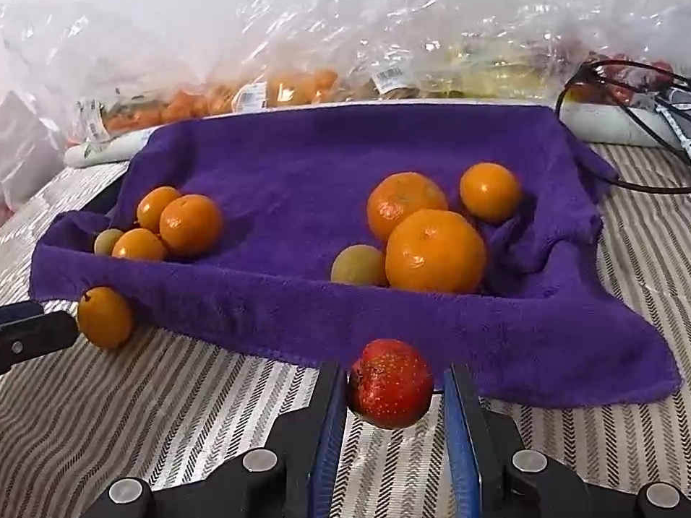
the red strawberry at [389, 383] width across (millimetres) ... 22
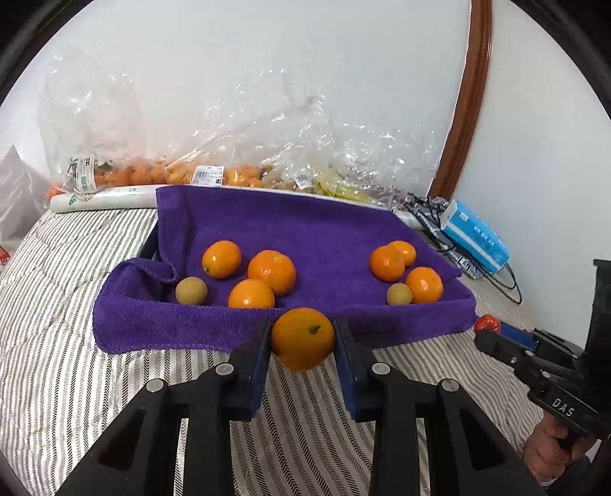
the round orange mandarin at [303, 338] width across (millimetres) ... 30
